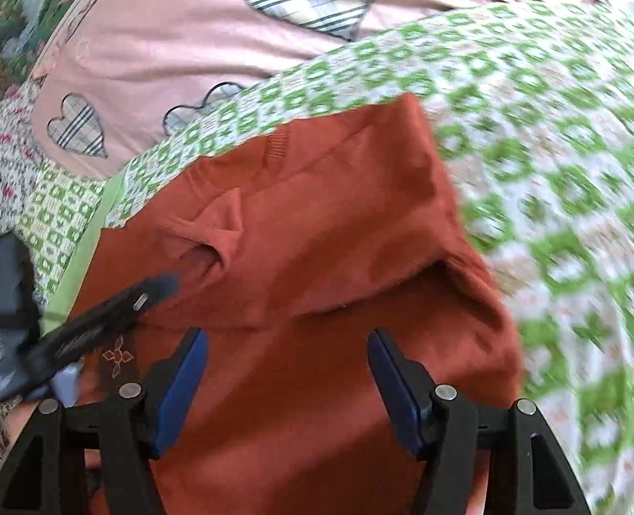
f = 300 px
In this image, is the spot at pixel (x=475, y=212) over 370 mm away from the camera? No.
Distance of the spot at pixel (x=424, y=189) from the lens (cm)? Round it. 21 cm.
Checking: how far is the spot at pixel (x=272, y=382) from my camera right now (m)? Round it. 0.19 m.
